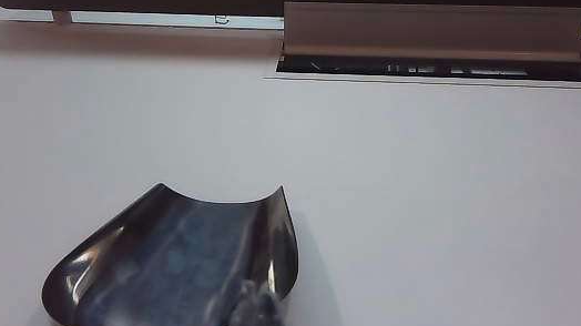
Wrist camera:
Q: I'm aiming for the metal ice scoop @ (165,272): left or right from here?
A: Left, as far as I can tell.
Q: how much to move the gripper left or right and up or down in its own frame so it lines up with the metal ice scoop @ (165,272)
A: You'd move 7.0 cm to the left and 14.9 cm down.
